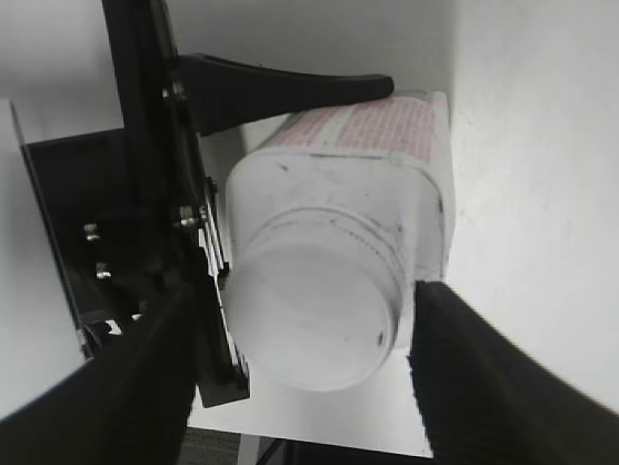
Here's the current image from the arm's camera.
What's the length of the vector from the surface at (x=470, y=160) to the surface at (x=120, y=10)? No need to be exact. Say it as you would aloud.
Answer: five inches
Need to know how much deeper the surface at (x=489, y=216) is than the surface at (x=366, y=364). No need to be exact. Say it as you would aloud.
Answer: four inches
So is the surface at (x=511, y=326) further from the camera than 4 inches, would you say?
Answer: yes
Please report the distance between the lens and the surface at (x=578, y=359). No need to be exact. Say it as you would aloud.
Answer: ten inches
Which of the surface at (x=120, y=10) or the surface at (x=470, y=160) is the shorter distance from the camera?
Answer: the surface at (x=120, y=10)
